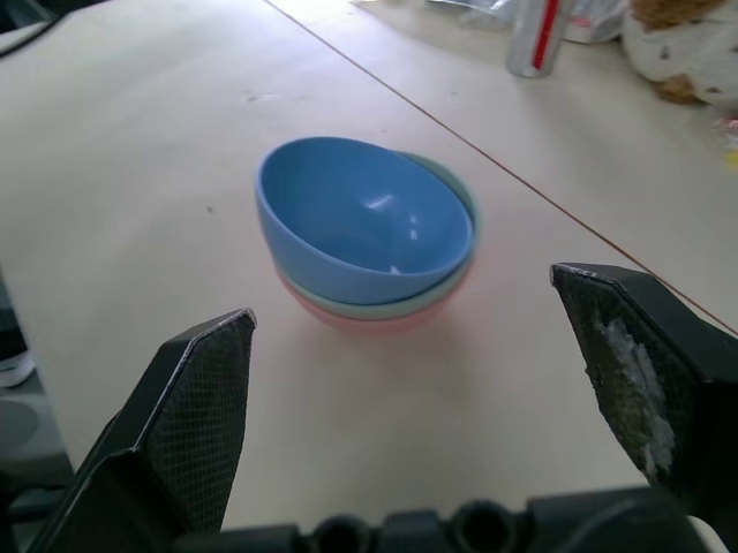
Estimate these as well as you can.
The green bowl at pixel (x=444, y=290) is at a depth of 22 centimeters.
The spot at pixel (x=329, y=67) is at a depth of 46 centimeters.
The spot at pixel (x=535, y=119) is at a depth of 43 centimeters.
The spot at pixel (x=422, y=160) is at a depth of 29 centimeters.
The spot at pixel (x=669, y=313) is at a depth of 7 centimeters.
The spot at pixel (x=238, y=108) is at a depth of 41 centimeters.
